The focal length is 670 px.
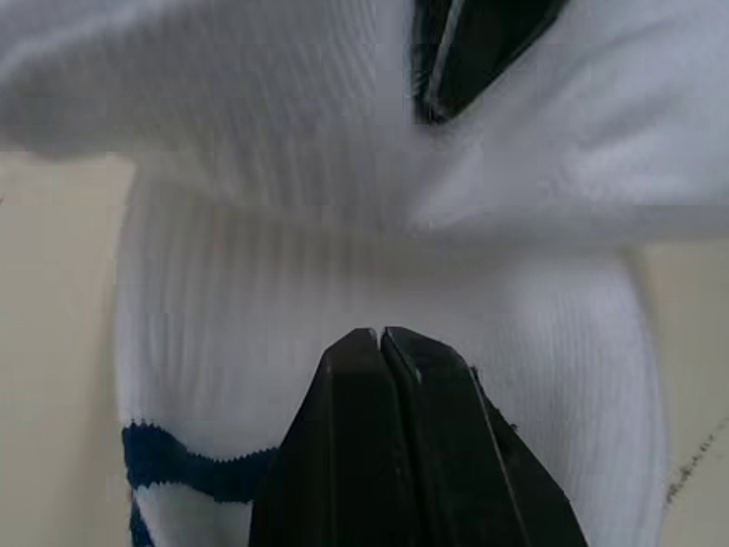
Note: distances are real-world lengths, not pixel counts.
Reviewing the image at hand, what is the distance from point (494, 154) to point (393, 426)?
0.039 m

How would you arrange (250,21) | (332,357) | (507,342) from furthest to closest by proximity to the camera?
(507,342) → (332,357) → (250,21)

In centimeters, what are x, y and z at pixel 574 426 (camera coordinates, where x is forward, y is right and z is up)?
(10.1, 3.1, -2.3)

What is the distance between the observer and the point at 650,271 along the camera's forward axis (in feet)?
0.398

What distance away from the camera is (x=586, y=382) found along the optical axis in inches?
4.13

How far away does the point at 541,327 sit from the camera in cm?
11.0

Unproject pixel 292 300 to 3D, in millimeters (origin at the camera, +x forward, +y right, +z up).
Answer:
(106, -12, -4)

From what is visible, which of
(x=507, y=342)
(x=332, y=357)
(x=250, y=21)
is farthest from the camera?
(x=507, y=342)

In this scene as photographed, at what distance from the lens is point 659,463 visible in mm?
99

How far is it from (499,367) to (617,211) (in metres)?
0.031

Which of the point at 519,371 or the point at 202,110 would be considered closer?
the point at 202,110

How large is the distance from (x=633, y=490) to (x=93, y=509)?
79mm

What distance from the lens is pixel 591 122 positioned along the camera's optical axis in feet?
0.287

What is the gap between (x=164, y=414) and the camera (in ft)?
0.318

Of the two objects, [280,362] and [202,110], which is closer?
[202,110]

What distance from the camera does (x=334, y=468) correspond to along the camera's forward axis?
6.2cm

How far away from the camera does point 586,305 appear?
112 millimetres

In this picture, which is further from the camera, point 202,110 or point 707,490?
point 707,490

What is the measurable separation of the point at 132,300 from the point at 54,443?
0.026 meters

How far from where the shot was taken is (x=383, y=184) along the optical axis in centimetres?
8.5

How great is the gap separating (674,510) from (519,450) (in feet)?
0.131

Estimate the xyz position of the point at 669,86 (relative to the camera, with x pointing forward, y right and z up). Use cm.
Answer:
(8.8, 3.9, 2.4)

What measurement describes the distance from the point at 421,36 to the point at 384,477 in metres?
0.047
